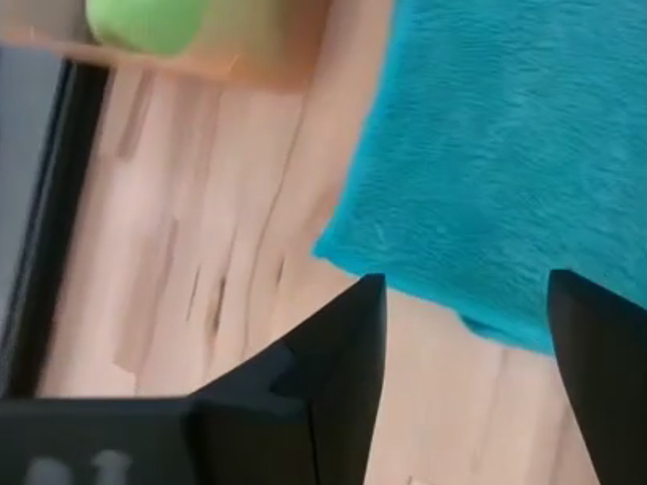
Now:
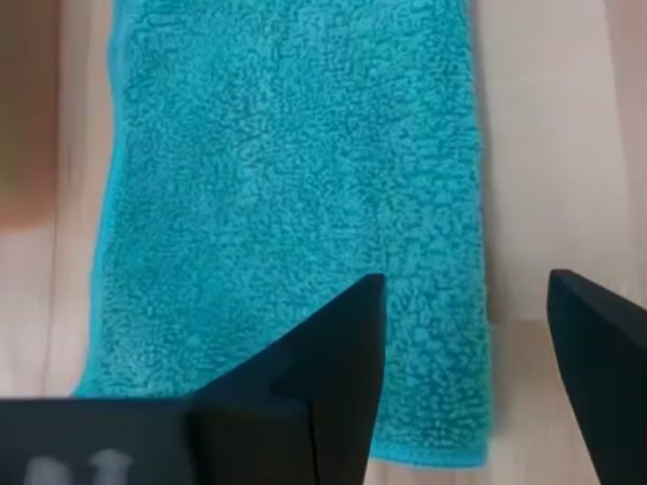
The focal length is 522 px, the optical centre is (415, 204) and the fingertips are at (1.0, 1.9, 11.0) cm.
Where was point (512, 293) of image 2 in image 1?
out of view
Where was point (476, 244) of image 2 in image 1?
out of view
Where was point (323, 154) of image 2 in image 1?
[600, 101]
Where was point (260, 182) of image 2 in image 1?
[529, 110]
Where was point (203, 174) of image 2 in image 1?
[472, 89]
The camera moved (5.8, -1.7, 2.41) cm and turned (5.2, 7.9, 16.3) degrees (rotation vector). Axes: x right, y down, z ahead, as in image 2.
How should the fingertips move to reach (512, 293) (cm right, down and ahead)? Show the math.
Match in image 1: out of view, so can't triangulate
Depth ≈ 14.2 cm
Right of the camera = (x - centre x) · depth / focal length = (512 - 415) · 14.2 / 522 = 2.6 cm
Down from the camera = (y - centre y) · depth / focal length = (293 - 204) · 14.2 / 522 = 2.4 cm
Offset = (right, down, depth) - fingertips = (2.6, 2.4, 14.2) - (1.0, 1.9, 11.0) = (1.6, 0.5, 3.2) cm
Would the fingertips close on that exact spot? no
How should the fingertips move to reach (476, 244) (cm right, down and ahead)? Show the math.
Match in image 1: out of view, so can't triangulate
Depth ≈ 14.2 cm
Right of the camera = (x - centre x) · depth / focal length = (476 - 415) · 14.2 / 522 = 1.7 cm
Down from the camera = (y - centre y) · depth / focal length = (244 - 204) · 14.2 / 522 = 1.1 cm
Offset = (right, down, depth) - fingertips = (1.7, 1.1, 14.2) - (1.0, 1.9, 11.0) = (0.7, -0.8, 3.2) cm
Would the fingertips close on that exact spot? no
